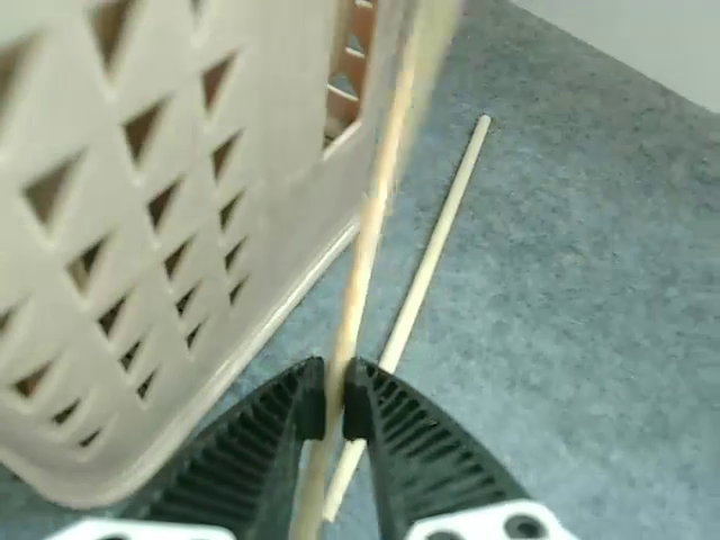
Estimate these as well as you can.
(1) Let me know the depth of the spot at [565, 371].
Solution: 18.4 centimeters
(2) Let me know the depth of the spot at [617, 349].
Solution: 19.4 centimeters
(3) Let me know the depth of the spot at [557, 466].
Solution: 16.3 centimeters
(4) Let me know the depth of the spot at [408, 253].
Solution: 20.2 centimeters
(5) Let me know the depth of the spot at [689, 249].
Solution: 23.2 centimeters
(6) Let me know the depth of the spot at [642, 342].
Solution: 19.8 centimeters
